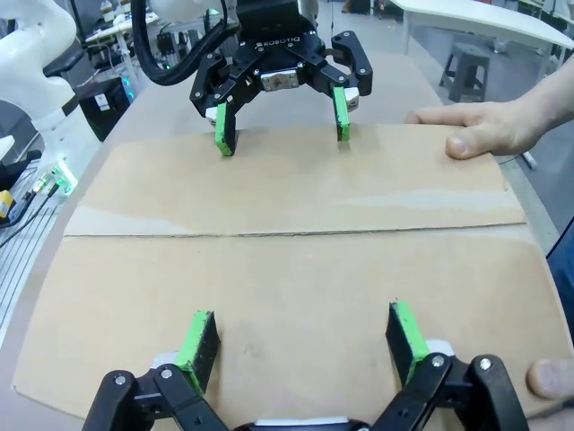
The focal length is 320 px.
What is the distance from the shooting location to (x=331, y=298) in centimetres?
16.7

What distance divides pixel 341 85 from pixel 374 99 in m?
0.302

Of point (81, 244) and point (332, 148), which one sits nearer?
point (81, 244)

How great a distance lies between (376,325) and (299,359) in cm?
3.9

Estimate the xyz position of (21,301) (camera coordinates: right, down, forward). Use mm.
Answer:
(-328, 98, 297)

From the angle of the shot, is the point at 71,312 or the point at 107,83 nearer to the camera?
the point at 71,312

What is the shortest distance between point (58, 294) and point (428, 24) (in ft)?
4.658

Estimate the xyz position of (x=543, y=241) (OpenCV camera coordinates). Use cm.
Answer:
(123.2, 9.1, 121.9)

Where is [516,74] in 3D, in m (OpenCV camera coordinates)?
(2.209, -1.422, 2.363)

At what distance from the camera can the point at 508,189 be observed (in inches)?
8.21

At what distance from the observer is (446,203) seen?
8.04 inches

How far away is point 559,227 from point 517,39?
946 mm

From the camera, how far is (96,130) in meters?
1.758

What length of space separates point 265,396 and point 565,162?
233.6 centimetres

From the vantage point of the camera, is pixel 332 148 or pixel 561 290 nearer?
pixel 332 148

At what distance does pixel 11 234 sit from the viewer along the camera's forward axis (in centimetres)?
56.3

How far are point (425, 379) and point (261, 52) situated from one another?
26.9cm

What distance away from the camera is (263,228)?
20.4 centimetres

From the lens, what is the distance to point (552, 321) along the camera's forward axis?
4.96 inches

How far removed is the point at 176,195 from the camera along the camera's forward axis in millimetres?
231

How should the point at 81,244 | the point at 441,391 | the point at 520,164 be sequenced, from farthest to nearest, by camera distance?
1. the point at 520,164
2. the point at 81,244
3. the point at 441,391

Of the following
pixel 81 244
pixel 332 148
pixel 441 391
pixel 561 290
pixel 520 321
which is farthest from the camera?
pixel 561 290

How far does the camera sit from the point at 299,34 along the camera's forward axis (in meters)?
0.260
